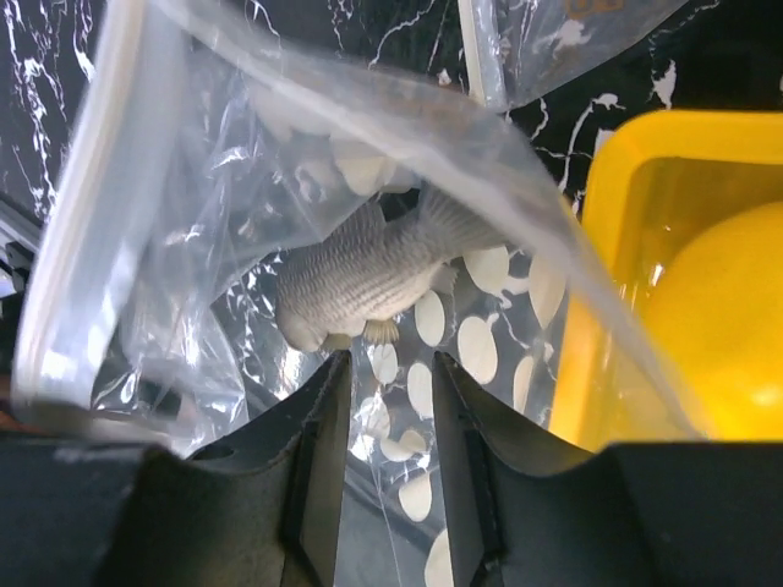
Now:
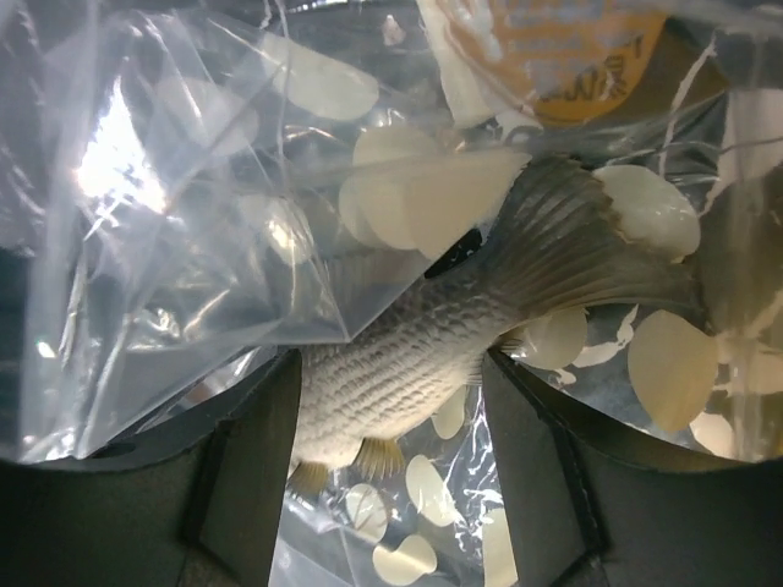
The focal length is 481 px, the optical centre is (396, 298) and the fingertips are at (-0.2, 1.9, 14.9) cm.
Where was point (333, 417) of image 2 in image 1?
[343, 308]
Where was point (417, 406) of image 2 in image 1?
[398, 302]
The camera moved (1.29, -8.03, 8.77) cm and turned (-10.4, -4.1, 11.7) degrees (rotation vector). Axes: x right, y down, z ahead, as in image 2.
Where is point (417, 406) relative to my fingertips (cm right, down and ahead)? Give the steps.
In image 1: (398, 302)
Lens distortion: small
Without the rotation = (398, 302) rotated by (10.4, 4.1, -11.7) degrees = (424, 210)
Shift in y = 210 - 406 = -196 px
Pixels from centre = 210 - 298 = -88 px
Depth = (focal length * move down - pixels from centre * move ahead) / shift = (481 * (-8.03) - (-88) * 8.77) / (-196) = (-3862.43 - (-771.76)) / (-196) = -3090.67 / (-196) = 15.8 cm
Right of the camera = (x - centre x) * depth / focal length = (417 - 396) * 15.8 / 481 = 0.7 cm
Down from the camera = (y - centre y) * depth / focal length = (406 - 298) * 15.8 / 481 = 3.5 cm
From the fingertips = (right, down, depth) - fingertips = (0.7, 3.5, 15.8) - (-0.2, 1.9, 14.9) = (0.9, 1.6, 0.9) cm
Would closing now pinch that exact spot? maybe
